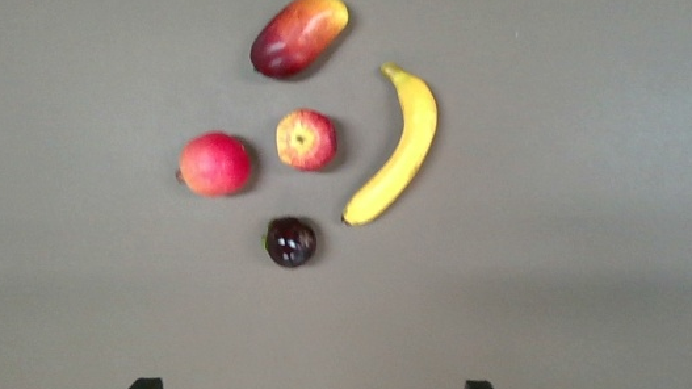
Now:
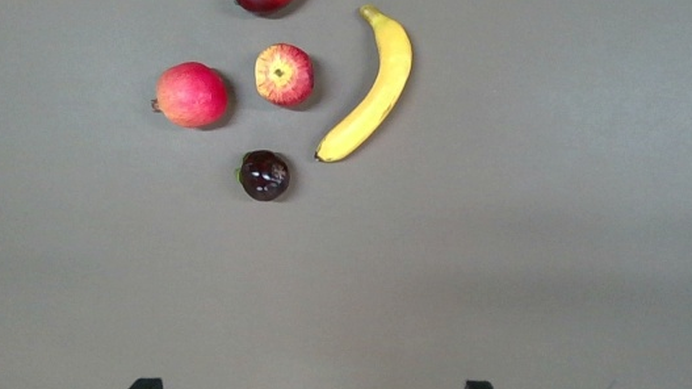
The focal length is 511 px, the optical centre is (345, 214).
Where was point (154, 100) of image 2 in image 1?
[177, 171]
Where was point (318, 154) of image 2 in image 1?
[345, 217]
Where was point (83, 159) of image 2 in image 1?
[110, 231]
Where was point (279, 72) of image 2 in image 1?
[300, 139]
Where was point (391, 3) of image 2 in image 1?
[413, 59]
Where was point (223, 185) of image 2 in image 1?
[249, 252]
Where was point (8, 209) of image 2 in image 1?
[40, 283]
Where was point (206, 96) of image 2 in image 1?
[228, 166]
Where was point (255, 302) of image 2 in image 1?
[286, 372]
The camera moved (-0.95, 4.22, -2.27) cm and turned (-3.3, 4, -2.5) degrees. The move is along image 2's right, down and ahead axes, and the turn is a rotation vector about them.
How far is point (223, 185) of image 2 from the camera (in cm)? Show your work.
Same point in image 1: (249, 252)
Lens distortion: small
Without the rotation = (249, 252) rotated by (3.3, -4, 2.5) degrees = (211, 218)
Shift in y = 218 - 185 = 33 px
Pixels from centre = 218 - 214 = 4 px
Depth = (focal length × move down - pixels from centre × move ahead) / shift = (511 × 4.22 - 4 × (-2.27)) / 33 = (2156.42 - (-9.08)) / 33 = 2165.5 / 33 = 65.6 cm
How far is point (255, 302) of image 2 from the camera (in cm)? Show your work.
Same point in image 1: (286, 372)
Lens distortion: small
Without the rotation = (286, 372) rotated by (3.3, -4, 2.5) degrees = (245, 338)
Shift in y = 338 - 302 = 36 px
Pixels from centre = 338 - 214 = 124 px
Depth = (focal length × move down - pixels from centre × move ahead) / shift = (511 × 4.22 - 124 × (-2.27)) / 36 = (2156.42 - (-281.48)) / 36 = 2437.9 / 36 = 67.7 cm
